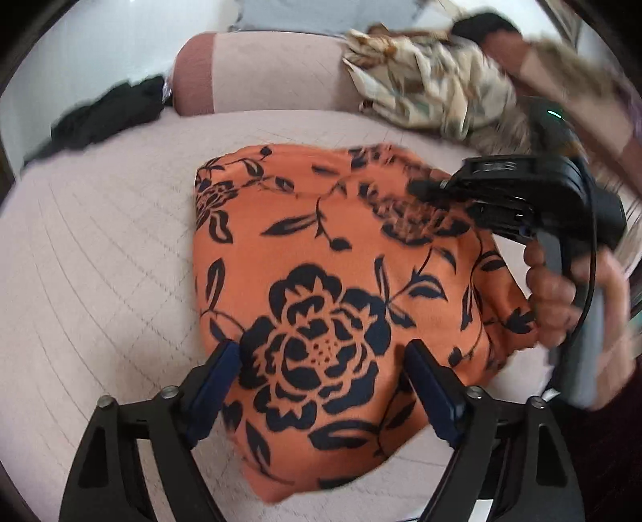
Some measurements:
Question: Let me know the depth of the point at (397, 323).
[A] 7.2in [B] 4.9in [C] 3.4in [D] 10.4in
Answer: B

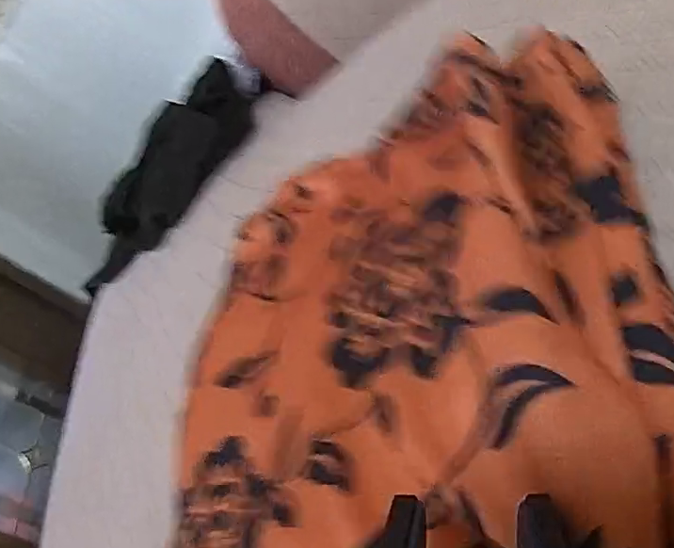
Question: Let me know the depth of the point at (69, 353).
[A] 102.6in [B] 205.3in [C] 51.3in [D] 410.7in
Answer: C

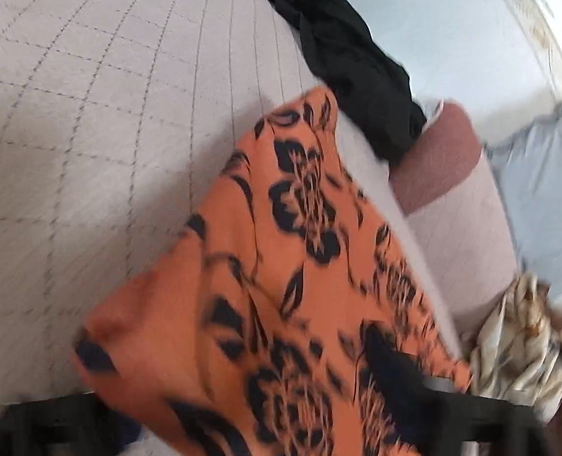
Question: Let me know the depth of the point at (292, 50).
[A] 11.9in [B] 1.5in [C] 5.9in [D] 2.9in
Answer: A

